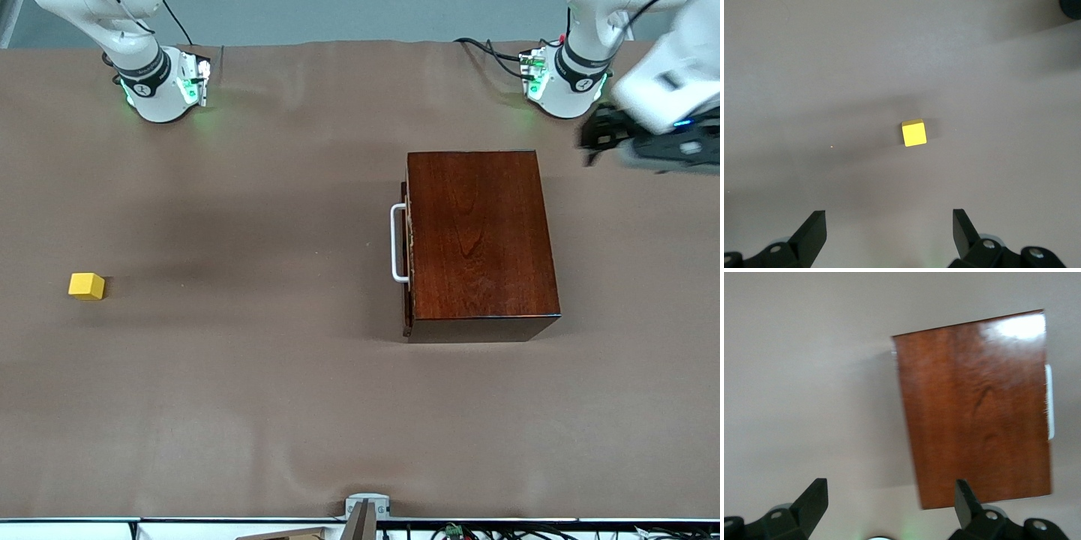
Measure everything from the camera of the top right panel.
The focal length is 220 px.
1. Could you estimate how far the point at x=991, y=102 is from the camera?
Approximately 508 mm.
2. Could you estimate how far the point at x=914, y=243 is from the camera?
Approximately 622 mm.
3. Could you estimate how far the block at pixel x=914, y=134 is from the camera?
Approximately 479 mm.
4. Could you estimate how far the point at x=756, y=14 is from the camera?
Approximately 458 mm.
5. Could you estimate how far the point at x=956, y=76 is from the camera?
Approximately 492 mm.
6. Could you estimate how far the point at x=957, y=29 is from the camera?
Approximately 464 mm.
